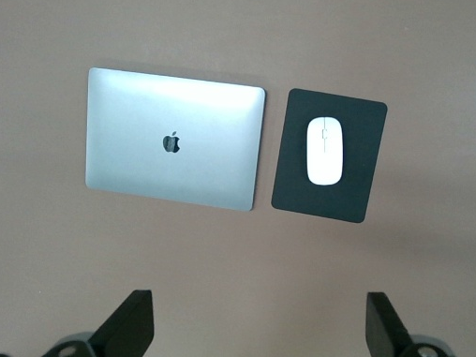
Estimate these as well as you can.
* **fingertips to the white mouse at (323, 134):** 44.8 cm
